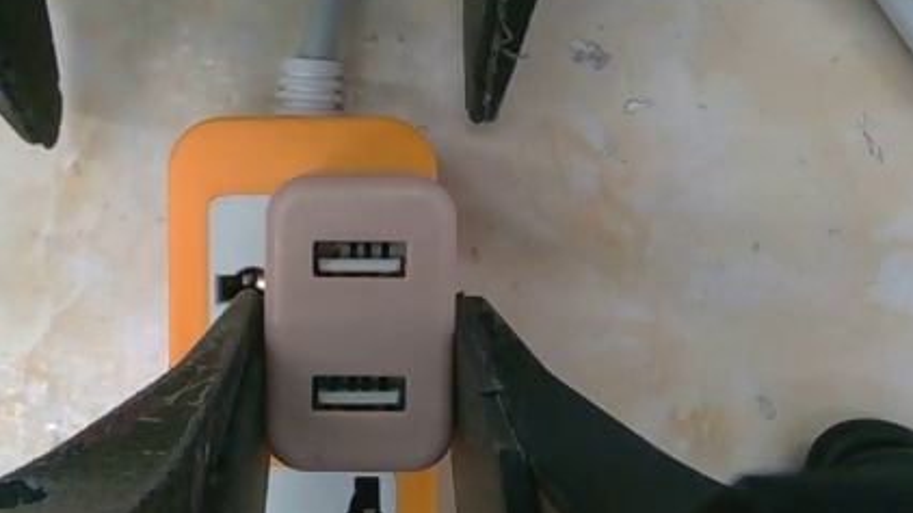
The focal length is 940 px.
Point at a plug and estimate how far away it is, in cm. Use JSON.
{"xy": [360, 226], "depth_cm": 12.4}
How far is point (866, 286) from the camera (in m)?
0.203
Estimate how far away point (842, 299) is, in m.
0.203
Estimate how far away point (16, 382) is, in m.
0.199
